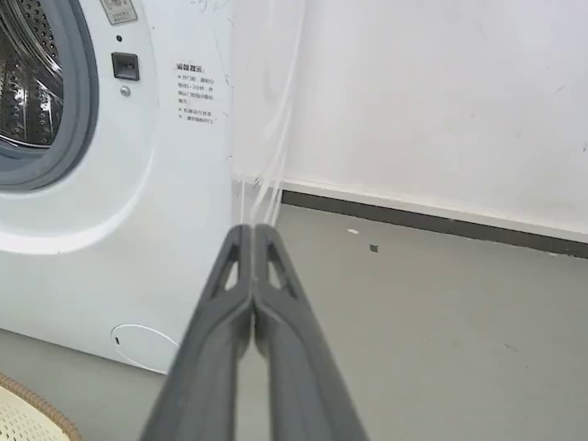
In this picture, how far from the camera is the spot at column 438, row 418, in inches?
The depth is 24.7 inches.

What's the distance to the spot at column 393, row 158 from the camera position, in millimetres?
Around 873 millimetres.

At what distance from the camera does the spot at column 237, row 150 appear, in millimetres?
357 millimetres or so.

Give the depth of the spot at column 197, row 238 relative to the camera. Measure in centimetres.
Estimated at 40.1 centimetres.

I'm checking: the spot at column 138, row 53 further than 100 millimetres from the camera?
yes

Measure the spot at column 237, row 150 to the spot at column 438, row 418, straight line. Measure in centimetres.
They're about 51.7 centimetres apart.

